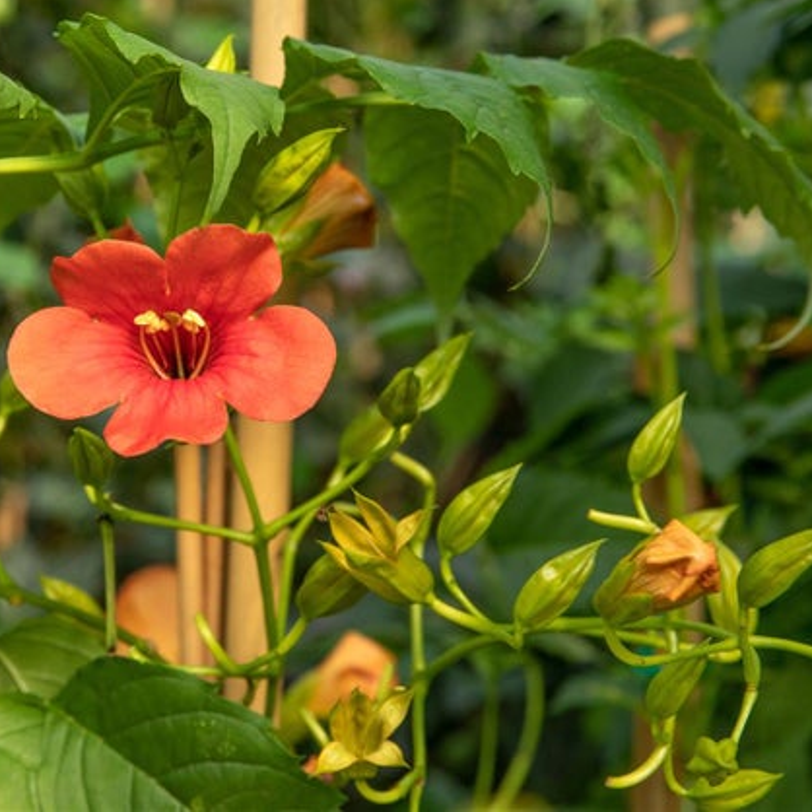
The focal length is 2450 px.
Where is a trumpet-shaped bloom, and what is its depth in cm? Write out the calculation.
Location: (171, 338)
Opposite edges: (8, 346), (331, 335)
Size in pixels = √((331 − 8)² + (346 − 335)²) = 323 px
Real size ≈ 6.2 cm
Depth = focal length × real size / size in pixels = 2450 × 6.2 / 323 = 47.0 cm
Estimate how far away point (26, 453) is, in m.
1.392
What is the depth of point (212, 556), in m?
0.563
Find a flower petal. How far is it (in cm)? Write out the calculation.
Location: (72, 362)
Opposite edges: (8, 350), (154, 375)
Size in pixels = √((154 − 8)² + (375 − 350)²) = 148 px
Real size ≈ 2.9 cm
Depth = focal length × real size / size in pixels = 2450 × 2.9 / 148 = 48.0 cm
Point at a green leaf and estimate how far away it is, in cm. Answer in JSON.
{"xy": [737, 144], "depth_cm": 50.8}
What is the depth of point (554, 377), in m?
0.772
